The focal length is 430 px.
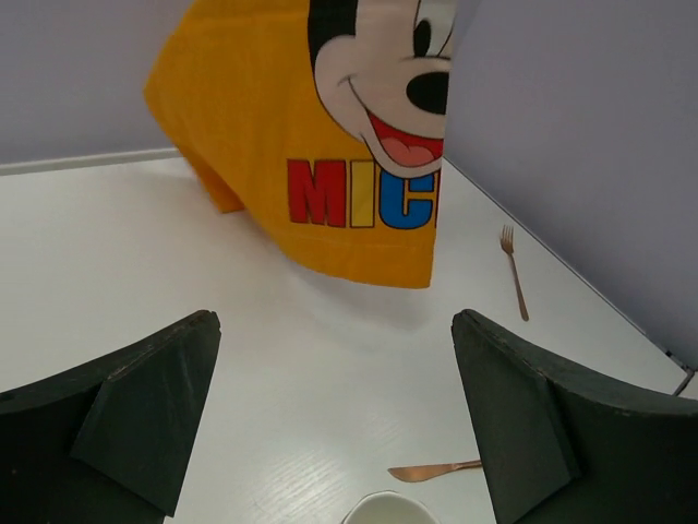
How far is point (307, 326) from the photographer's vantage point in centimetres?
51.7

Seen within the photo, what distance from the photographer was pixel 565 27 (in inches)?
29.02

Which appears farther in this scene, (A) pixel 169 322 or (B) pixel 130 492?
(A) pixel 169 322

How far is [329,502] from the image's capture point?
0.390m

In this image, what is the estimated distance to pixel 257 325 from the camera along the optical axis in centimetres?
49.6

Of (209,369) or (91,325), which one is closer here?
(209,369)

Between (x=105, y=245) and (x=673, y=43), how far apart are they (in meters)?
0.843

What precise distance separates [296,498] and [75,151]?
0.559 metres

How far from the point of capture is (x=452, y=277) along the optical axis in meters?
0.664

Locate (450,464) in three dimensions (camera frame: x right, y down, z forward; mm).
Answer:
(105, 208, 451)

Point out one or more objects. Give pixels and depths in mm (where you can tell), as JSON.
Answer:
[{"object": "knife", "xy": [436, 469], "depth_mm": 442}, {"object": "cloth", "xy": [315, 143]}, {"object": "fork", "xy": [512, 270], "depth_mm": 725}]

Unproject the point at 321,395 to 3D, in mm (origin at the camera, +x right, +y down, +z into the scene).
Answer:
(-34, 137, 461)

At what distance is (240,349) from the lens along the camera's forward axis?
0.468 metres

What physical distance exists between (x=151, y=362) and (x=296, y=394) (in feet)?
1.216

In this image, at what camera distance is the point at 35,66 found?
1.678 feet

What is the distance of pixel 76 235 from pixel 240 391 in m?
0.282

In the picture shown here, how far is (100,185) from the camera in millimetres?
578

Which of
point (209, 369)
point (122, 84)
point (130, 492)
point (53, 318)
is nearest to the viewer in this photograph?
point (130, 492)
